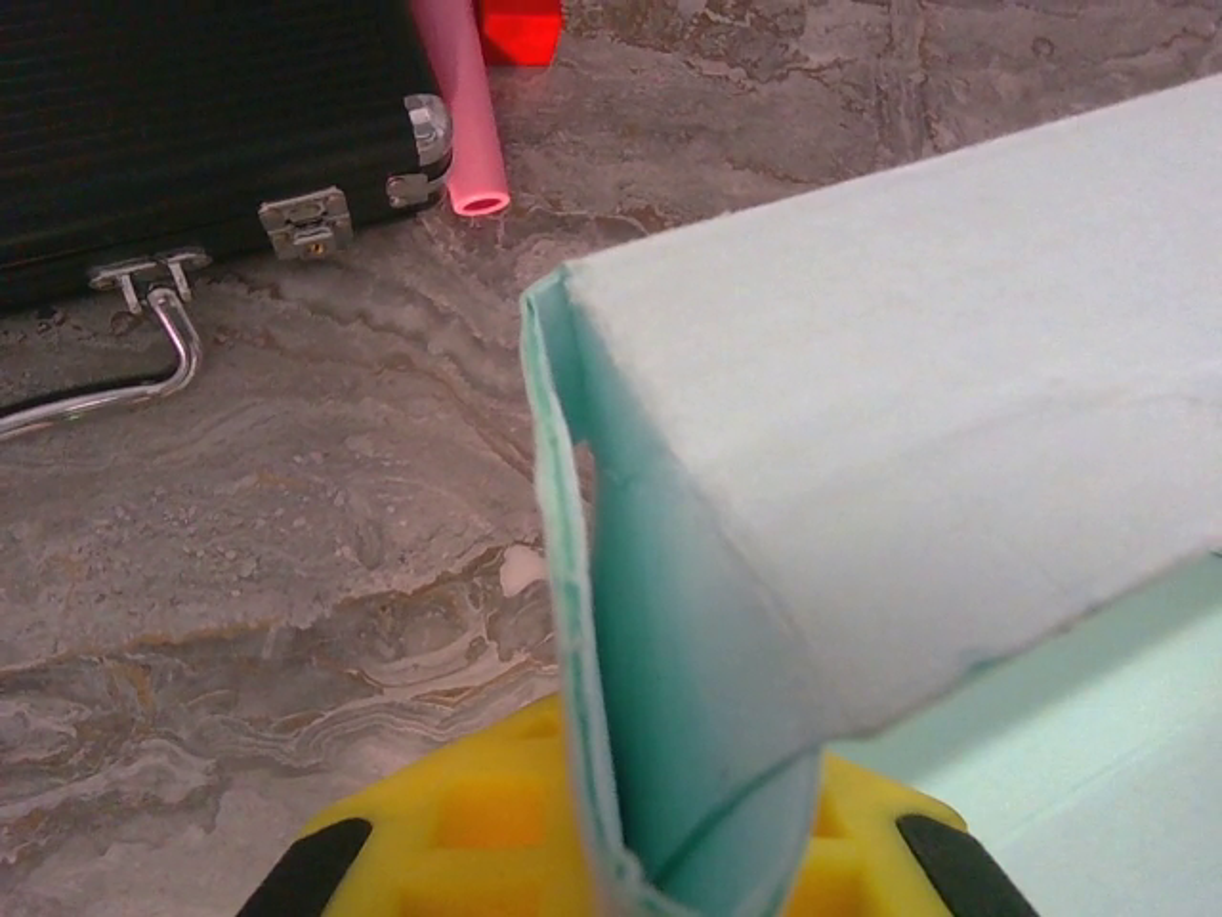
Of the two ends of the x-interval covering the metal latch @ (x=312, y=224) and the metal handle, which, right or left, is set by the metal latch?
Right.
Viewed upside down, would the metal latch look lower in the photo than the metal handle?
Yes.
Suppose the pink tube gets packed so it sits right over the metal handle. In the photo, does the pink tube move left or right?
Left.
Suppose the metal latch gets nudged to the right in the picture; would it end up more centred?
Yes.
